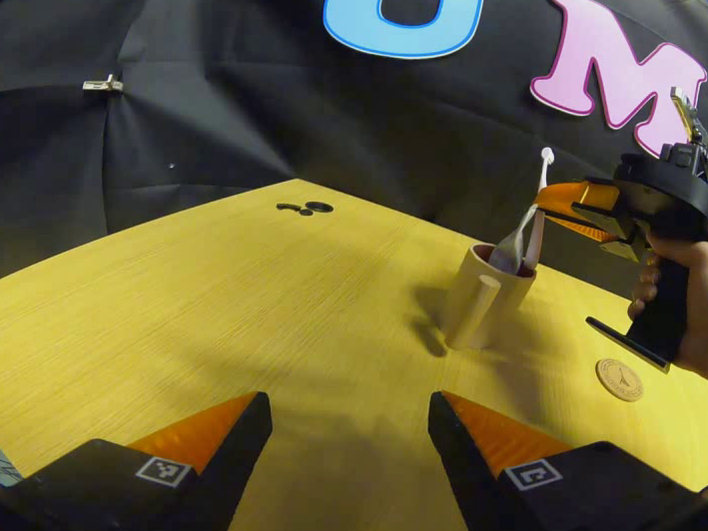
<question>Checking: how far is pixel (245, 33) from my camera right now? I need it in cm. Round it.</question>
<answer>In camera coordinates, pixel (245, 33) has a depth of 50 cm.</answer>
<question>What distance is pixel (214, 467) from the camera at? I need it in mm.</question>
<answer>In camera coordinates, pixel (214, 467) has a depth of 76 mm.</answer>
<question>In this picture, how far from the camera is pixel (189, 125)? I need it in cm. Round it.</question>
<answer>Pixel (189, 125) lies at roughly 60 cm from the camera.</answer>
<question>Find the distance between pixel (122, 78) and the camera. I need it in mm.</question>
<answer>Pixel (122, 78) appears at a camera distance of 468 mm.</answer>
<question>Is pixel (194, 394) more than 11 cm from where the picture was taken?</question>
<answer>Yes</answer>
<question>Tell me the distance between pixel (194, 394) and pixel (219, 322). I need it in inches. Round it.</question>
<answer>The straight-line distance between pixel (194, 394) and pixel (219, 322) is 3 in.</answer>
